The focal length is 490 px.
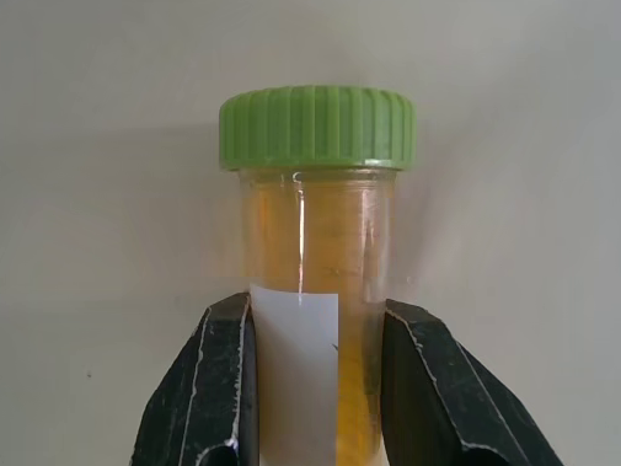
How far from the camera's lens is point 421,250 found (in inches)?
4.44

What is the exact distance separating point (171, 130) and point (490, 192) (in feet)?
0.243

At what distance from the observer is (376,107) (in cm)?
7.7

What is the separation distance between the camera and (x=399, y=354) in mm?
81

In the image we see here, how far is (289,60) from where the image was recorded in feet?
0.362

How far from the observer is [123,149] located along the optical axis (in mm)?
110

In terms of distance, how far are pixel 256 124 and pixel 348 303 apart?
3.2 cm

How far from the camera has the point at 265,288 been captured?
0.082 meters

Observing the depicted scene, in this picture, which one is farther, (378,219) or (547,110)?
(547,110)

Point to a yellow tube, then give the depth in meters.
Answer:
(317, 233), 0.080 meters

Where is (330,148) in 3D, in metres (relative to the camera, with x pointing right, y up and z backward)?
(0.003, 0.013, -0.076)

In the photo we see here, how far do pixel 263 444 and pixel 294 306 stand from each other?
26 millimetres

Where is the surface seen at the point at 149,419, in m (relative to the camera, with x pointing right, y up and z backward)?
(-0.021, -0.024, -0.060)

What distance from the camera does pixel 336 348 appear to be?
0.080m

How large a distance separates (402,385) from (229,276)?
2.02 inches

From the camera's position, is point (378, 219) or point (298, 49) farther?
point (298, 49)

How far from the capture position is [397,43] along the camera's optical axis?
4.41 inches
